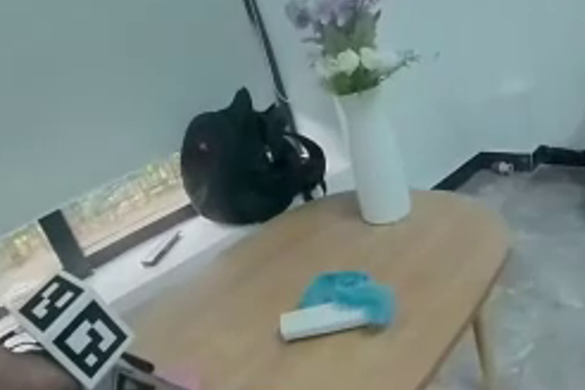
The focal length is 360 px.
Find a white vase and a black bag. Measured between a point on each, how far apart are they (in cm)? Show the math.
White vase: pixel (365, 115), depth ≈ 57.1 cm
Black bag: pixel (248, 165), depth ≈ 95.5 cm
Difference across the image ≈ 19.9 cm
Depth difference = 95.5 - 57.1 = 38.4 cm
Straight-line distance = sqrt(difference across the image^2 + depth difference^2) = sqrt(19.9^2 + 38.4^2) = 43.3 cm
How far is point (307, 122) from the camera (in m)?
1.308
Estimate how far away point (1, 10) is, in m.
0.796
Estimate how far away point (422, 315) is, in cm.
40.1
